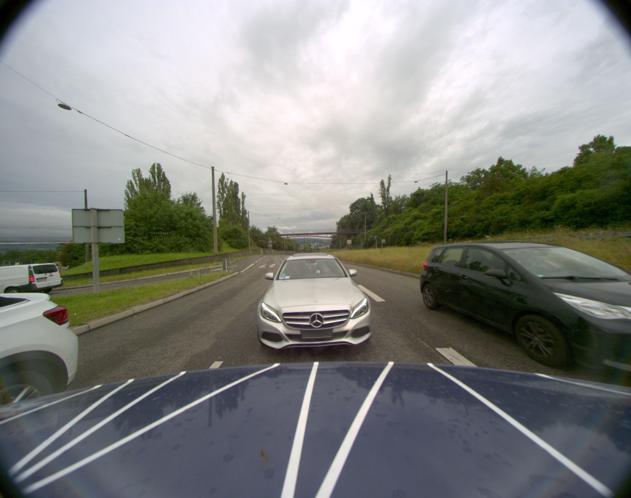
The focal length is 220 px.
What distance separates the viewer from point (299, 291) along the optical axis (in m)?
3.97

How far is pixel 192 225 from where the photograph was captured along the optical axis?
1157 inches

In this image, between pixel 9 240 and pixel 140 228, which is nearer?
pixel 140 228

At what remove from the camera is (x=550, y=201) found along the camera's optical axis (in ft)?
73.2

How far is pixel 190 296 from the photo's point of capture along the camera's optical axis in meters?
8.51

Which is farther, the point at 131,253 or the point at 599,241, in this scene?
the point at 131,253

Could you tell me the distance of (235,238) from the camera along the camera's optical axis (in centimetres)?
4859

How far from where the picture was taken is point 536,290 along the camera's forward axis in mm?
3132

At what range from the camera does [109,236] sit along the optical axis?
9753 mm

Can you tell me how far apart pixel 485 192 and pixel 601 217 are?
55.8ft

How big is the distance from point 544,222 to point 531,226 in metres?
1.18

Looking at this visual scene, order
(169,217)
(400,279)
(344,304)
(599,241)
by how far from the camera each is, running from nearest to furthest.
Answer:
1. (344,304)
2. (599,241)
3. (400,279)
4. (169,217)

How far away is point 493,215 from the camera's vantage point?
89.2 ft

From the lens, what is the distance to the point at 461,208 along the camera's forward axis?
35.9m

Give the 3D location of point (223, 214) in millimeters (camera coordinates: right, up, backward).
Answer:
(-28393, 11108, -67362)

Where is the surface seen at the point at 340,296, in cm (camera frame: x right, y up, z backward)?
(40, -73, -364)

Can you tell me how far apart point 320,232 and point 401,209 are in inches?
1184

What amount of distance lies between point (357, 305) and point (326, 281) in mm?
1258

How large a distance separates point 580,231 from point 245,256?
1723 inches

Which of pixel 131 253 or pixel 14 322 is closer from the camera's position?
pixel 14 322

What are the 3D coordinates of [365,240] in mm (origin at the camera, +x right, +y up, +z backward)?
(13915, 3161, -63407)

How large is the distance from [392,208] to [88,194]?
69420 mm

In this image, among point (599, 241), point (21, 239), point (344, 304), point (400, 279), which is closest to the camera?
point (344, 304)
